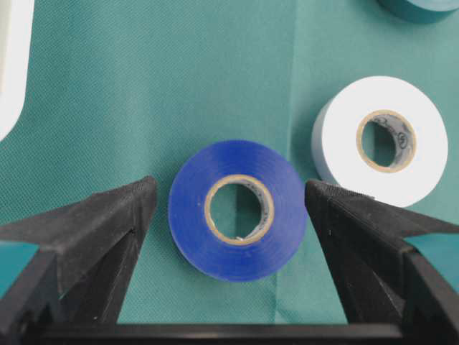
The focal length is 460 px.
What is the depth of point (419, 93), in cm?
25.8
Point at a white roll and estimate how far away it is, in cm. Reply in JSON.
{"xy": [388, 100], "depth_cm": 25.4}
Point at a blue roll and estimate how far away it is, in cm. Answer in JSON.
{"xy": [251, 258], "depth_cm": 22.5}
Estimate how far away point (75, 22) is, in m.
0.249
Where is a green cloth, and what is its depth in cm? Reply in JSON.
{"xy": [138, 83], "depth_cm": 25.0}
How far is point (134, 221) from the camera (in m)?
0.145
